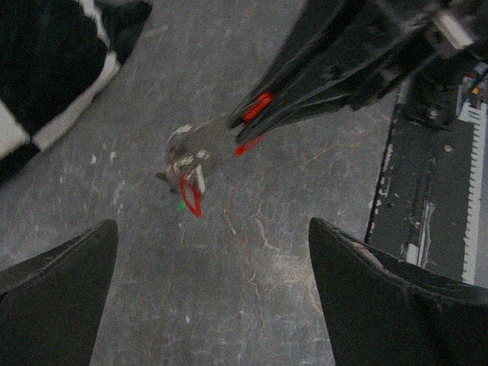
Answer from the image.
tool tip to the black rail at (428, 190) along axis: 182 mm
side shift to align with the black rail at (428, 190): right: 280 mm
